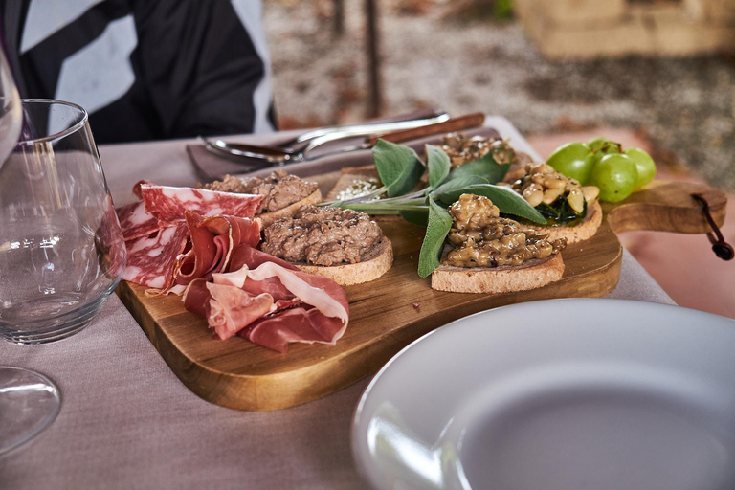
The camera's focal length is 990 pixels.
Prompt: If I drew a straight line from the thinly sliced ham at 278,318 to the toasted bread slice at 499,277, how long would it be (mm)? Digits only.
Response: 133

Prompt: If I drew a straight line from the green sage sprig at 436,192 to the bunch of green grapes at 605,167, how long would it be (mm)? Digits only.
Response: 129

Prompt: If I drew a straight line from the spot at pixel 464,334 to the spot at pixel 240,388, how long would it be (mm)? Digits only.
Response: 116

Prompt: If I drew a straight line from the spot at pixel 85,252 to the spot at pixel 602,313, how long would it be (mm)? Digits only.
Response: 272

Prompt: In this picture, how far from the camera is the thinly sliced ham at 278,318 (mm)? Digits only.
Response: 528

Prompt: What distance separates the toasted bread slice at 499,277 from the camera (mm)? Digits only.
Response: 574

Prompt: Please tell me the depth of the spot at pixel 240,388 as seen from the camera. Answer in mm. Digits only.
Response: 499

